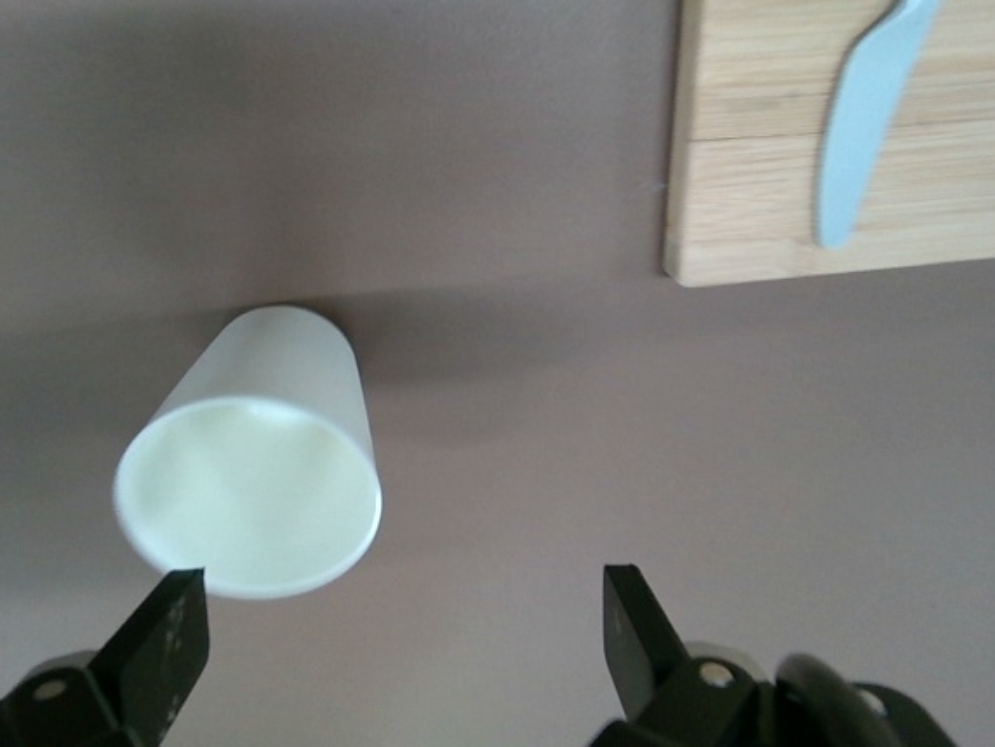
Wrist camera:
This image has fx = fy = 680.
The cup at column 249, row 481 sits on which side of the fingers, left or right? Left.
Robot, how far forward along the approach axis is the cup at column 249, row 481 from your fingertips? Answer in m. 0.085 m.
